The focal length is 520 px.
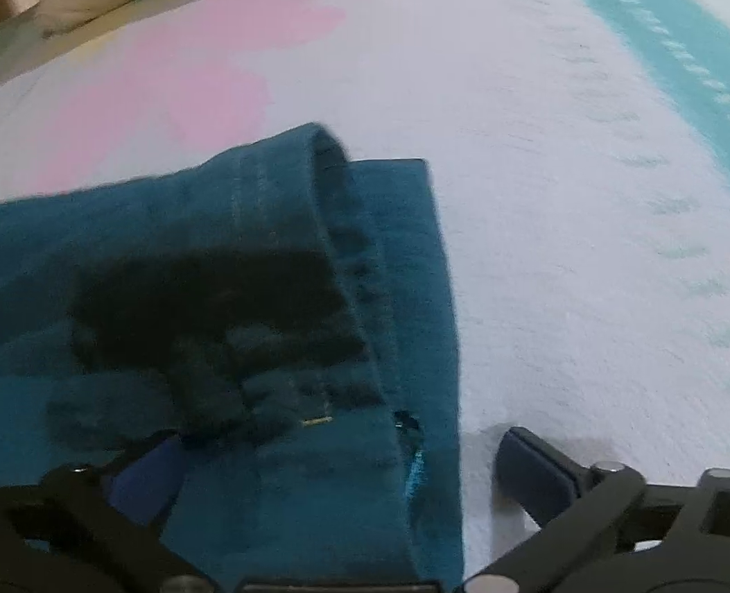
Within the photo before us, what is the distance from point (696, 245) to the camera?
154mm

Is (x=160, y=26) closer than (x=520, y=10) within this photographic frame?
No

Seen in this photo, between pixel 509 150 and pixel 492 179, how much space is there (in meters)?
0.02

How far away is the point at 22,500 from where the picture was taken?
69 millimetres

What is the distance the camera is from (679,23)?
256 mm

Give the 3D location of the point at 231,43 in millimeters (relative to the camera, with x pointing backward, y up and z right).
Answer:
(-326, 178, -92)

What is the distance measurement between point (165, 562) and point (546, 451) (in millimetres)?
77

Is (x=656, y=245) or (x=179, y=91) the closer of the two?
(x=656, y=245)

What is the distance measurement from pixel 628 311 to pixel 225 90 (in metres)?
0.24

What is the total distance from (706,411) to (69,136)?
1.211 feet

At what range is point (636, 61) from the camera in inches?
9.05

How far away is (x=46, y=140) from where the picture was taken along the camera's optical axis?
12.09 inches

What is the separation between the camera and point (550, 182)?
183 millimetres

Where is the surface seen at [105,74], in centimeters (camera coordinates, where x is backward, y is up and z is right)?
(-35.7, 18.3, -20.7)

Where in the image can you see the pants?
[127,295]

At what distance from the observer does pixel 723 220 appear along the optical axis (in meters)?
0.16

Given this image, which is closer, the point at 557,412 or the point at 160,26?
the point at 557,412

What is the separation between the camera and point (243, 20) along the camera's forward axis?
35.3cm
